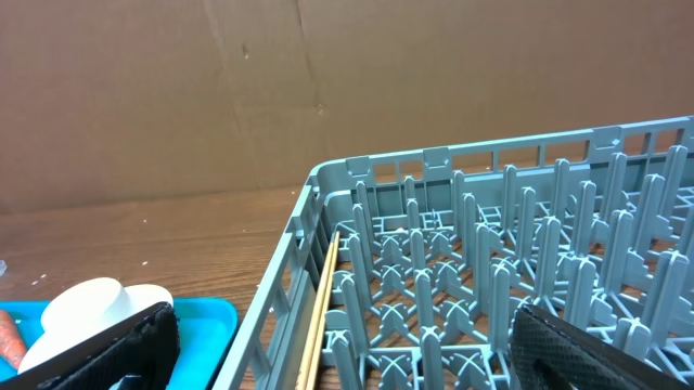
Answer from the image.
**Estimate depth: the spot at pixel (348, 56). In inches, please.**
Its depth is about 21.7 in.

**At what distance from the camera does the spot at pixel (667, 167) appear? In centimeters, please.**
The spot at pixel (667, 167) sits about 36.7 cm away.

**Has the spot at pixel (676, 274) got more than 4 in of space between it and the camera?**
yes

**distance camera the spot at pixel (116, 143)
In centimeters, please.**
67.6 cm, roughly.

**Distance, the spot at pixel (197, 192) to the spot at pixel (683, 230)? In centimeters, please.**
Straight line: 71.1 cm.

